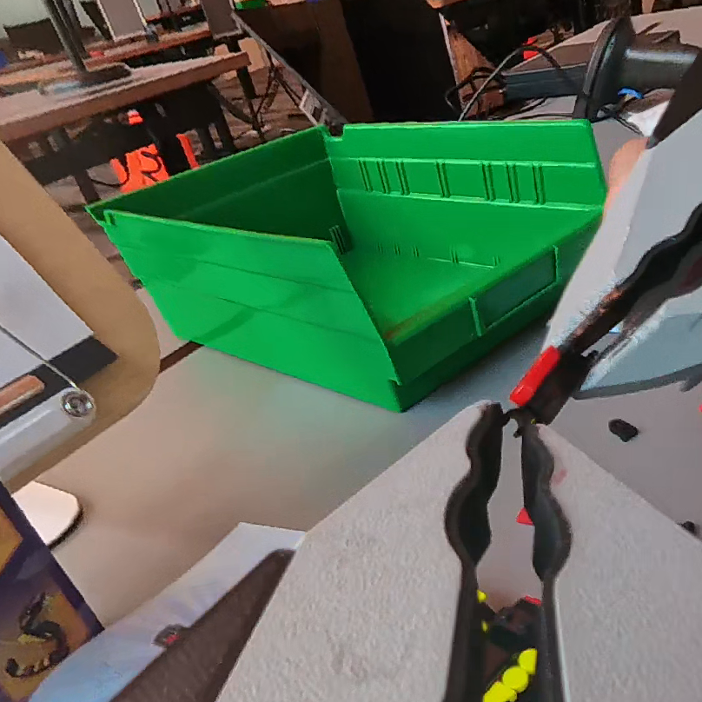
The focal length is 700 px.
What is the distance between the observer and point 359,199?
2.158ft

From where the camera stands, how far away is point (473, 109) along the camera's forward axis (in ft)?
3.255

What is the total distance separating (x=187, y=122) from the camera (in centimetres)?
223.0

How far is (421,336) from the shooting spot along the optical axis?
374 millimetres

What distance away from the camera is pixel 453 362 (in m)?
0.413

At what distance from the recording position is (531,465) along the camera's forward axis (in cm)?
11.6

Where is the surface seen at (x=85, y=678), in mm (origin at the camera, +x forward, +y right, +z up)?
(264, -92, -121)

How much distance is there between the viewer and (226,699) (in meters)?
0.074

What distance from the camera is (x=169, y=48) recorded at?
514.4cm

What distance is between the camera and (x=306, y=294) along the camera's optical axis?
0.398 m

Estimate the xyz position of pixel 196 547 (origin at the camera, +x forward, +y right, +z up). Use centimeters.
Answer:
(34.1, -6.7, -9.5)
